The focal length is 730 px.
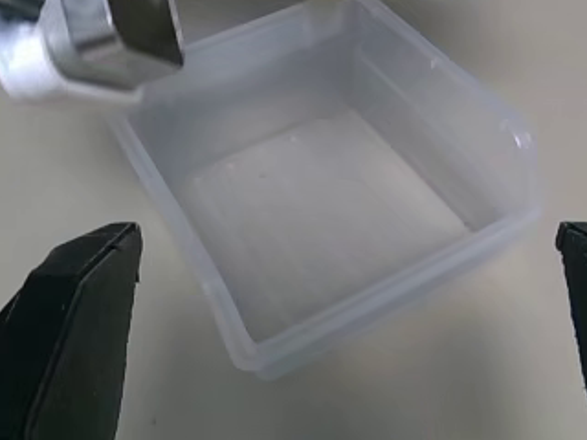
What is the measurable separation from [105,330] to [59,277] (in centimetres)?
1.2

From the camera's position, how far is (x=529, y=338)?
0.730 feet

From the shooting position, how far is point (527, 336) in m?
0.223

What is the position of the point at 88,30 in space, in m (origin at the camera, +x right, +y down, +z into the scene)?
(-0.041, -0.038, 0.144)

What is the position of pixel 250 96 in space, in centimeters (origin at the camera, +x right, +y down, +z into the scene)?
(-1.6, -4.5, 26.4)

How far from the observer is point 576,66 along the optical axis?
0.978ft

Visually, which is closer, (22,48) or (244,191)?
(22,48)

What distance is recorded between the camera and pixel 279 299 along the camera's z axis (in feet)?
0.778

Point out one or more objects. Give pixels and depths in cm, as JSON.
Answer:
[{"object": "box", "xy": [360, 288], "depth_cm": 23.7}]

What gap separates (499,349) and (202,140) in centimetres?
12.7

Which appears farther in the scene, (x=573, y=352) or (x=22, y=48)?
(x=573, y=352)

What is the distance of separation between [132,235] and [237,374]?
107 millimetres

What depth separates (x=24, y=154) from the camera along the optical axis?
0.291 m

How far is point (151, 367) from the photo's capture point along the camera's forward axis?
225 mm

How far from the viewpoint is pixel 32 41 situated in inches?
5.73

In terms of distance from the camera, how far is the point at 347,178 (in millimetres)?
270

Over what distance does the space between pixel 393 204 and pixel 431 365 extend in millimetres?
65
